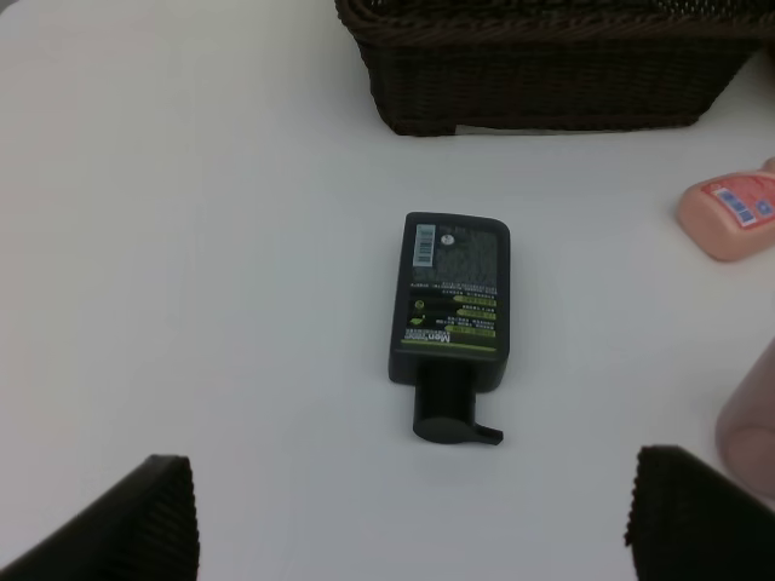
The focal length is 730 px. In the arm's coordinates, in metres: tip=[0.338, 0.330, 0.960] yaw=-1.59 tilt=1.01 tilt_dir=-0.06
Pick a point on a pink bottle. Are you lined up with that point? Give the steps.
Pink bottle: at (733, 214)
Where the gripper would land if lowered vertically: below the image
Gap right in the image ≈ 0.217 m
Gap up in the image ≈ 0.246 m
Image right, in the arm's axes = (cos(yaw), sin(yaw)) = (cos(-1.59), sin(-1.59)) = (-0.019, -1.000)
Image up, in the arm's axes = (-sin(yaw), cos(yaw)) = (1.000, -0.019)
Move = gap right * image right + gap up * image up = 0.217 * (-0.019, -1.000) + 0.246 * (1.000, -0.019) = (0.242, -0.222) m
New position = tip + move = (0.338, 0.330) + (0.242, -0.222) = (0.580, 0.108) m
Distance to move = sqrt(0.242^2 + (-0.222)^2) = 0.328 m
Lined up (within 0.02 m)? 0.328 >= 0.02, so no
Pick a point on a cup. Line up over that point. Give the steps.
Cup: at (751, 424)
Where the gripper would land if lowered vertically: below the image
Gap right in the image ≈ 0.185 m
Gap up in the image ≈ 0.106 m
Image right, in the arm's axes = (cos(yaw), sin(yaw)) = (cos(-1.59), sin(-1.59)) = (-0.019, -1.000)
Image up, in the arm's axes = (-sin(yaw), cos(yaw)) = (1.000, -0.019)
Move = gap right * image right + gap up * image up = 0.185 * (-0.019, -1.000) + 0.106 * (1.000, -0.019) = (0.102, -0.187) m
New position = tip + move = (0.338, 0.330) + (0.102, -0.187) = (0.440, 0.143) m
Distance to move = sqrt(0.102^2 + (-0.187)^2) = 0.213 m
Lined up before moving (within 0.02 m)? 0.213 >= 0.02, so no
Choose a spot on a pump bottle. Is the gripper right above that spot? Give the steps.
Pump bottle: at (449, 317)
Where the gripper would land if lowered vertically: below the image
Gap right in the image ≈ 0.044 m
Gap up in the image ≈ 0.170 m
Image right, in the arm's axes = (cos(yaw), sin(yaw)) = (cos(-1.59), sin(-1.59)) = (-0.019, -1.000)
Image up, in the arm's axes = (-sin(yaw), cos(yaw)) = (1.000, -0.019)
Move = gap right * image right + gap up * image up = 0.044 * (-0.019, -1.000) + 0.170 * (1.000, -0.019) = (0.169, -0.047) m
New position = tip + move = (0.338, 0.330) + (0.169, -0.047) = (0.507, 0.283) m
Distance to move = sqrt(0.169^2 + (-0.047)^2) = 0.175 m
Lined up (within 0.02 m)? 0.175 >= 0.02, so no
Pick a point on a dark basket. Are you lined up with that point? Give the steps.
Dark basket: at (544, 73)
Where the gripper would land if lowered vertically: below the image
Gap right in the image ≈ 0.109 m
Gap up in the image ≈ 0.339 m
Image right, in the arm's axes = (cos(yaw), sin(yaw)) = (cos(-1.59), sin(-1.59)) = (-0.019, -1.000)
Image up, in the arm's axes = (-sin(yaw), cos(yaw)) = (1.000, -0.019)
Move = gap right * image right + gap up * image up = 0.109 * (-0.019, -1.000) + 0.339 * (1.000, -0.019) = (0.337, -0.115) m
New position = tip + move = (0.338, 0.330) + (0.337, -0.115) = (0.675, 0.215) m
Distance to move = sqrt(0.337^2 + (-0.115)^2) = 0.356 m
Lined up (within 0.02 m)? 0.356 >= 0.02, so no
